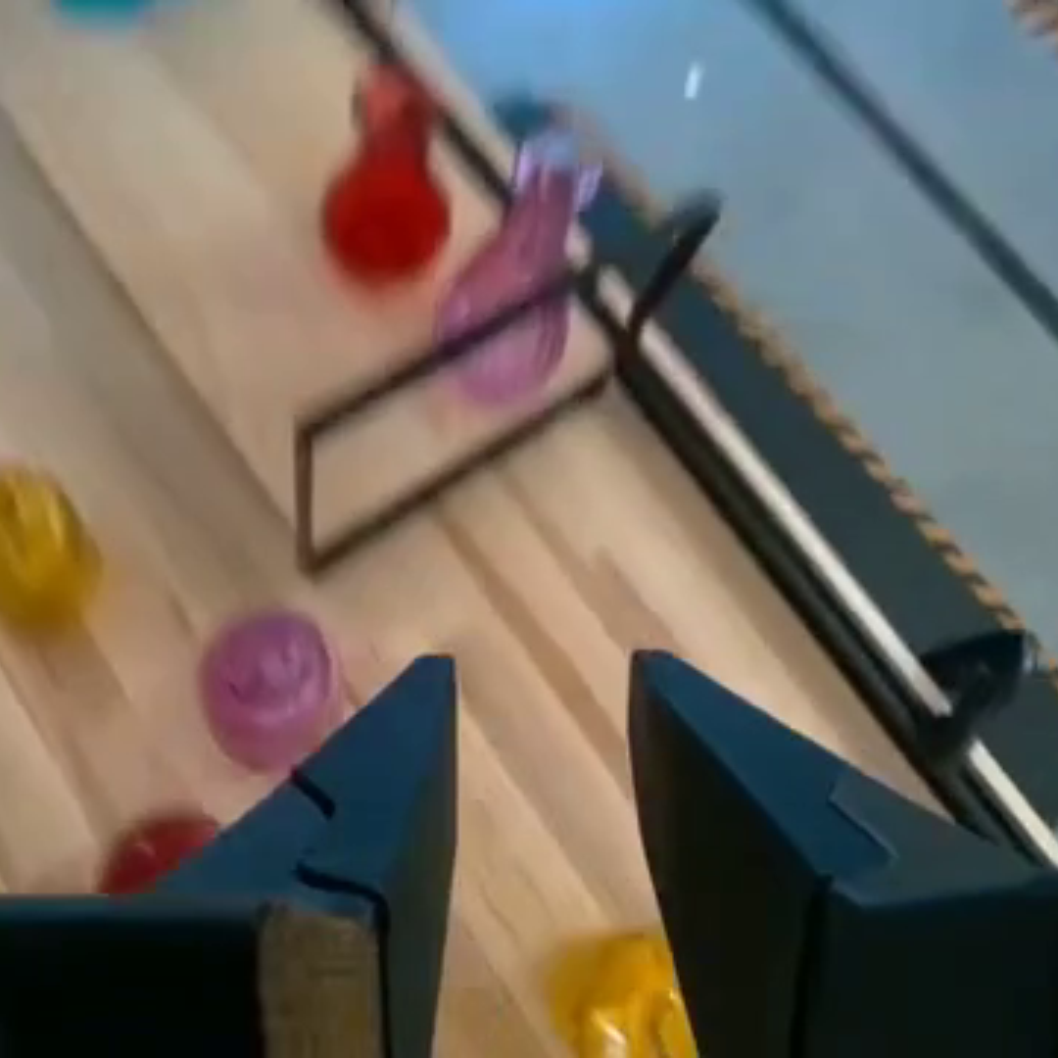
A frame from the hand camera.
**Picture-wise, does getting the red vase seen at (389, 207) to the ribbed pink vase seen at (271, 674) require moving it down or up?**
down

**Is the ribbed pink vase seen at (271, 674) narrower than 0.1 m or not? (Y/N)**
Y

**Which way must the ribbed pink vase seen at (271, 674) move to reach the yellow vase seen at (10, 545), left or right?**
left

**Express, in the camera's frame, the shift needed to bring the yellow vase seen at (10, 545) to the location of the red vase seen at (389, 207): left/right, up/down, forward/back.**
0.152 m right, 0.163 m up, 0.071 m forward

